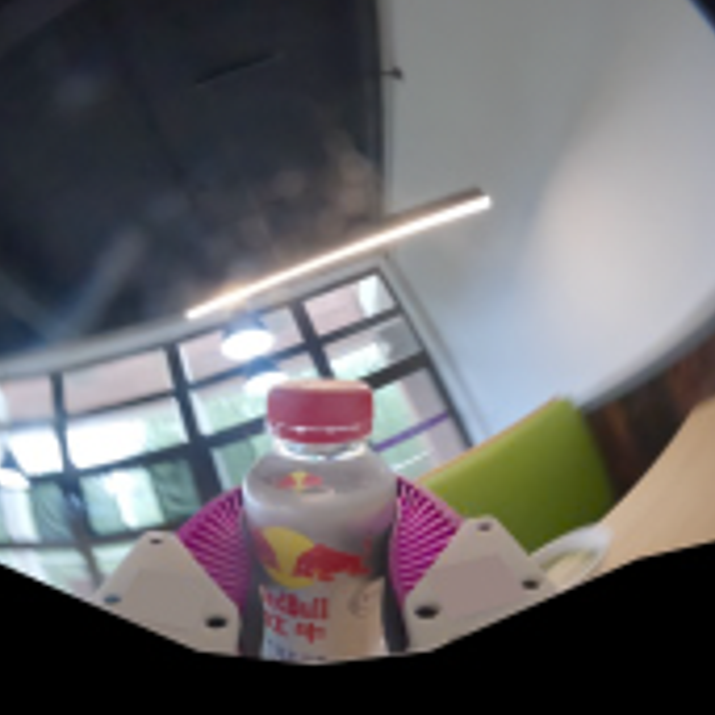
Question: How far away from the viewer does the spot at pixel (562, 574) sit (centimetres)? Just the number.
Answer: 38

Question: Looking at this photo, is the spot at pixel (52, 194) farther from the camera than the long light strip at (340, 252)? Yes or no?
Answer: Yes.

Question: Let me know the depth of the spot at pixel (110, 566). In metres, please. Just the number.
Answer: 2.26

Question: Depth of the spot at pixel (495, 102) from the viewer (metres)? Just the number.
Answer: 1.29

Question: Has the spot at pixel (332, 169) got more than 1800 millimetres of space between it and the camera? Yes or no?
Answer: Yes.

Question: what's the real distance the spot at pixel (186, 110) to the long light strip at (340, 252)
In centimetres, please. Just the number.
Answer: 177

